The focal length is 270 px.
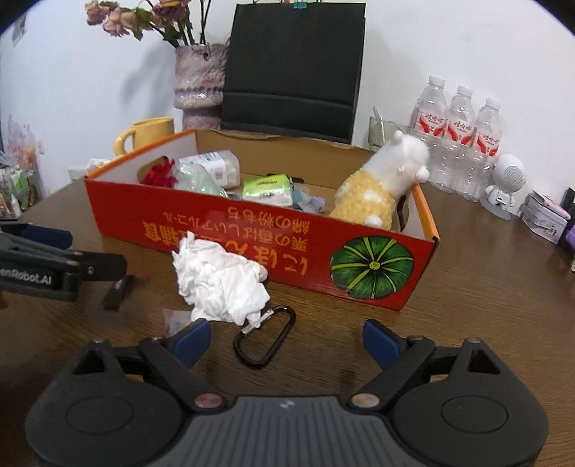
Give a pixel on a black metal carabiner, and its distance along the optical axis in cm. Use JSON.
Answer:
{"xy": [264, 336], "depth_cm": 17.9}

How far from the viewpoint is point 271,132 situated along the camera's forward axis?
1.540 ft

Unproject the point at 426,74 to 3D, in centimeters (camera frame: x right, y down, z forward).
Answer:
(28.3, -37.9, 39.5)

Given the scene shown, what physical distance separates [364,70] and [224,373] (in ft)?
1.903

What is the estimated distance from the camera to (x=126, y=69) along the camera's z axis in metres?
0.575

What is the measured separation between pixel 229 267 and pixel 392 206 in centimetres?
16.7

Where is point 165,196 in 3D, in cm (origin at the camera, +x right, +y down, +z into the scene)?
(-9.8, -5.0, 19.4)

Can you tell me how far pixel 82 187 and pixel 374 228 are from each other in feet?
1.616

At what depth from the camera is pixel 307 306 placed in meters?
0.205

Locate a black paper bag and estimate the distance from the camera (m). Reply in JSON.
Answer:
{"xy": [291, 68], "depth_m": 0.391}

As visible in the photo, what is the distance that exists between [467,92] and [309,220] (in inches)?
19.20

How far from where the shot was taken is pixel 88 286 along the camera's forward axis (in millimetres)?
194

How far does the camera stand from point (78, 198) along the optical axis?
0.335 meters

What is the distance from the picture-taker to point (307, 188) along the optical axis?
1.255ft

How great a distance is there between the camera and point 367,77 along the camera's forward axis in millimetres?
447

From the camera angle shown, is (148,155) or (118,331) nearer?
(118,331)

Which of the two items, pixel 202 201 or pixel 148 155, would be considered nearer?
pixel 202 201

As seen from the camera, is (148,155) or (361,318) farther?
(148,155)

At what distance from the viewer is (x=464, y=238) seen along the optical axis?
328mm

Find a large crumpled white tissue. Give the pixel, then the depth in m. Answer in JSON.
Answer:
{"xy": [219, 277], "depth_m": 0.181}
